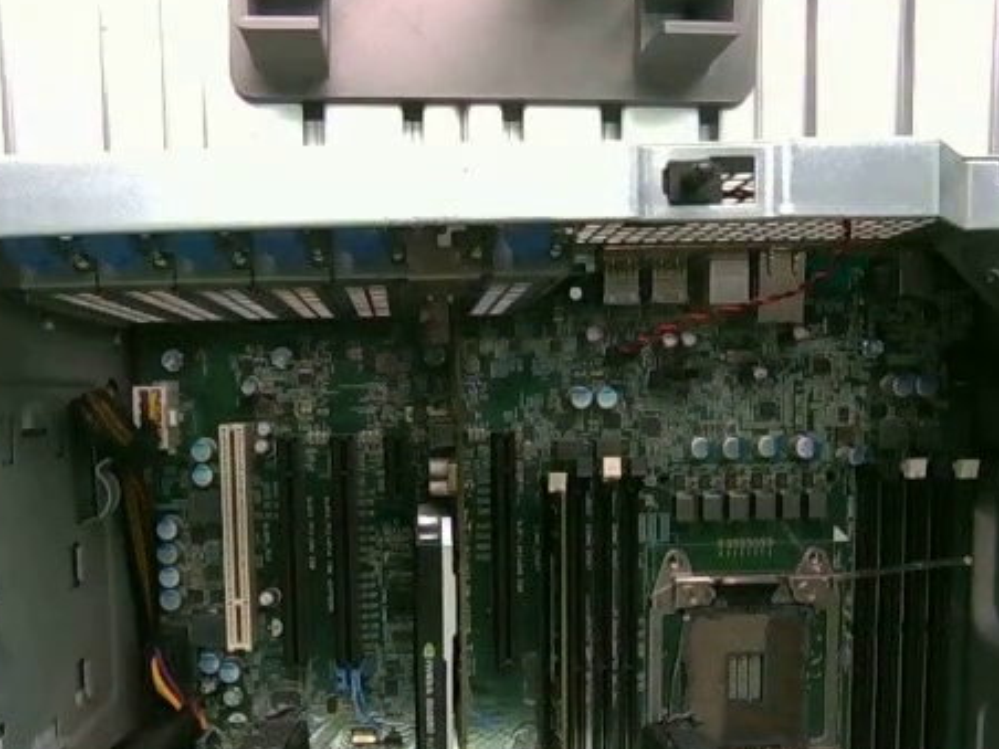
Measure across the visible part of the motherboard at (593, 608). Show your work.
True size ~ 27.1 cm
Opposite edges: (162, 608), (854, 608)
Size in the image = 854 - 162 = 692 px
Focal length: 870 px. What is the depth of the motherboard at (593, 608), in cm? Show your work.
Depth = focal length * true size / size in the image = 870 * 27.1 / 692 = 34.1 cm
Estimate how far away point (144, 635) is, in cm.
33.6
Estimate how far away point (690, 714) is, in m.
0.344
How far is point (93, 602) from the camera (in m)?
0.295
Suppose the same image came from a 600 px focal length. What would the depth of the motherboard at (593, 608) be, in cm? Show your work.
Depth = focal length * true size / size in the image = 600 * 27.1 / 692 = 23.5 cm
